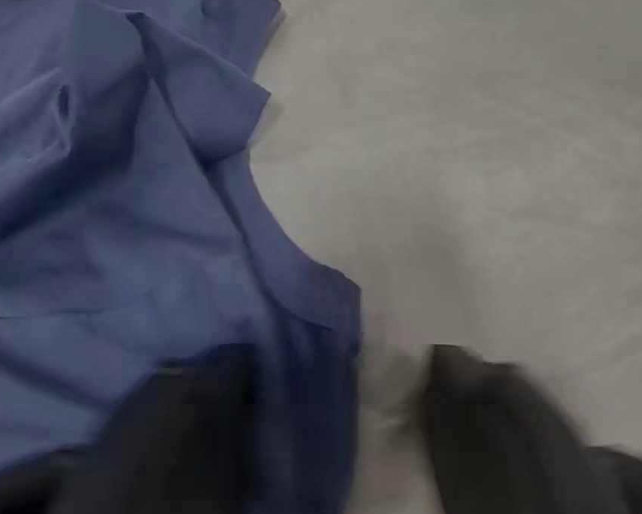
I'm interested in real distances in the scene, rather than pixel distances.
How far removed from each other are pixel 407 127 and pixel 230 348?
0.11 meters

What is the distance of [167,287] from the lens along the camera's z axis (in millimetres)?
181

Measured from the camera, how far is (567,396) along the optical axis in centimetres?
10.8

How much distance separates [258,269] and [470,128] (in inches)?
4.12

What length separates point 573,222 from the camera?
13.3 cm

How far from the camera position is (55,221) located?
0.634 ft

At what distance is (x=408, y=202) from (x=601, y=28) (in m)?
0.17

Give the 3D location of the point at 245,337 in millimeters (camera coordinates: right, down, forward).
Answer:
(-29, 32, 166)

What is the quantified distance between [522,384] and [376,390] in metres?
0.04

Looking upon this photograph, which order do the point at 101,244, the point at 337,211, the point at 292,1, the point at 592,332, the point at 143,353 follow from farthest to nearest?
the point at 292,1 > the point at 101,244 > the point at 143,353 > the point at 337,211 > the point at 592,332

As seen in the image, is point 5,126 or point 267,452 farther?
point 5,126

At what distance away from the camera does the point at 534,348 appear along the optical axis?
0.381 ft

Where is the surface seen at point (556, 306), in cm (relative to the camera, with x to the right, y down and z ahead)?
(7.2, 1.8, 12.1)

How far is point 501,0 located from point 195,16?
8.00 inches

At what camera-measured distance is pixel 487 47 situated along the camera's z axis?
0.18 meters

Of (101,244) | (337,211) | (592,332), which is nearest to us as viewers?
(592,332)

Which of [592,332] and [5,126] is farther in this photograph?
[5,126]

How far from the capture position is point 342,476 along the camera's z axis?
132mm

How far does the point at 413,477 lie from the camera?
0.10m

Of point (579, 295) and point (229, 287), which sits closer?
point (579, 295)

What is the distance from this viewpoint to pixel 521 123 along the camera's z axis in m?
0.15

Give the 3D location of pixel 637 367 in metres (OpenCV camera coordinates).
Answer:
(0.096, 0.040, 0.108)

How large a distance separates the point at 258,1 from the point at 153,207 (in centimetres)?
14.0
